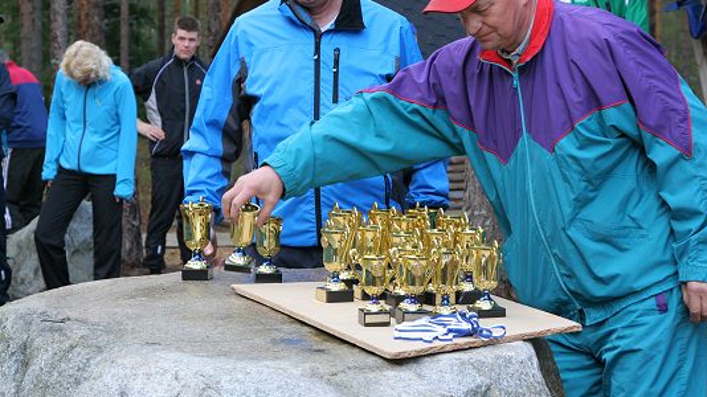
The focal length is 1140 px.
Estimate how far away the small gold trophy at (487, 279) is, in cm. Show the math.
Edges: (481, 244), (488, 317)
Physical span ≈ 21.4 cm
Span in pixels = √((488 - 481)² + (317 - 244)²) = 73 px
Distance = focal length · physical span / span in pixels = 1140 · 21.4 / 73 = 334.2 cm
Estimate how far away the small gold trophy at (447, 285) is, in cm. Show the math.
Edges: (447, 248), (443, 314)
Physical span ≈ 19.2 cm
Span in pixels = √((447 - 443)² + (314 - 248)²) = 66 px
Distance = focal length · physical span / span in pixels = 1140 · 19.2 / 66 = 331.6 cm
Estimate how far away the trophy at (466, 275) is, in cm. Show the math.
Edges: (470, 226), (470, 303)
Physical span ≈ 23.1 cm
Span in pixels = 303 - 226 = 77 px
Distance = focal length · physical span / span in pixels = 1140 · 23.1 / 77 = 342.0 cm
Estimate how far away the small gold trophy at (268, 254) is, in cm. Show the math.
Edges: (268, 218), (267, 283)
Physical span ≈ 21.7 cm
Span in pixels = √((268 - 267)² + (283 - 218)²) = 65 px
Distance = focal length · physical span / span in pixels = 1140 · 21.7 / 65 = 380.6 cm
